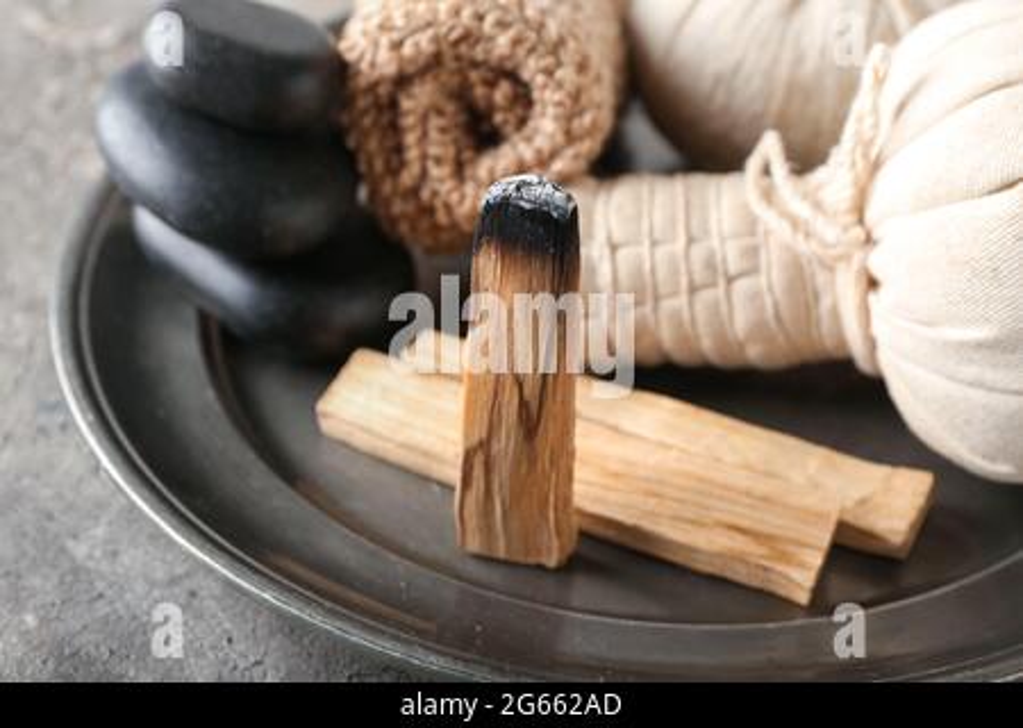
### Tell me which is bigger: the burnt palo santo stick at <519, 383> or the palo santo stick at <749, 451>.
palo santo stick

### How far into the scene is the burnt palo santo stick at <519, 383>, counting from the camera (centimeters)? Just the number.
39.5

### Judging by the image, how wide do you think the burnt palo santo stick at <519, 383> is (centimeters)? Just the number.
1.9

